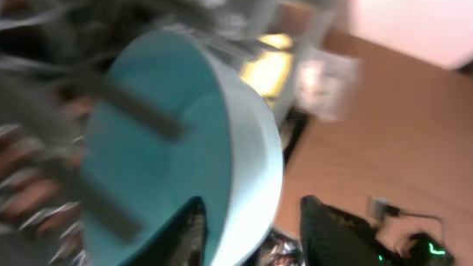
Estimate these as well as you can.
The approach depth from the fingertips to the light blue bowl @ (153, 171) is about 4.2 cm.
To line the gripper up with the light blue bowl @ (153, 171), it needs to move 4.7 cm left.
